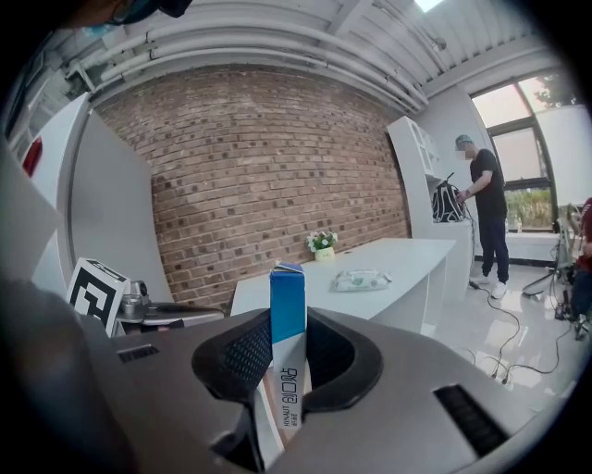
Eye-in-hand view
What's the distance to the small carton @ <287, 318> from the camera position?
3.3 in

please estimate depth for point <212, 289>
27.7 in

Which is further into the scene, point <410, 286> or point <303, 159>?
point <303, 159>

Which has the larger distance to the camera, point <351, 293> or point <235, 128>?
point <235, 128>

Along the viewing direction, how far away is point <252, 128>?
29.9 in

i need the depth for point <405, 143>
41.6 in

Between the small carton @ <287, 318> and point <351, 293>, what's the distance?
16.3 in

